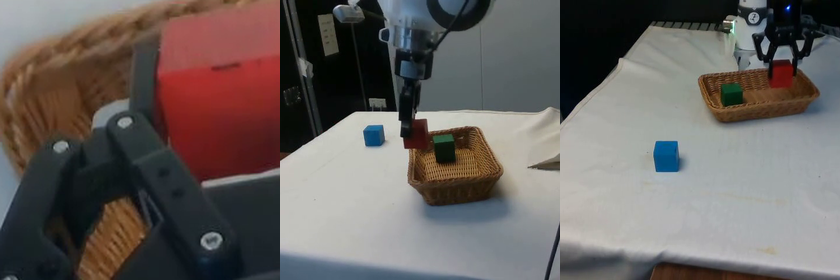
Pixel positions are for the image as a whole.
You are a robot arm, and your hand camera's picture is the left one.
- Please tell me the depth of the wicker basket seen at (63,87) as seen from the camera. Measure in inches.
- approx. 14.9 inches
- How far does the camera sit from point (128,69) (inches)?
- approx. 15.4 inches
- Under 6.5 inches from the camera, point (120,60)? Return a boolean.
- false
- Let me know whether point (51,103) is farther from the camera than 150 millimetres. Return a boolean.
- true
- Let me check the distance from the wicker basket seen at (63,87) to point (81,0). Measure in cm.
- approx. 4.6 centimetres
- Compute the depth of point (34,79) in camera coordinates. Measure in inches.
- approx. 13.7 inches
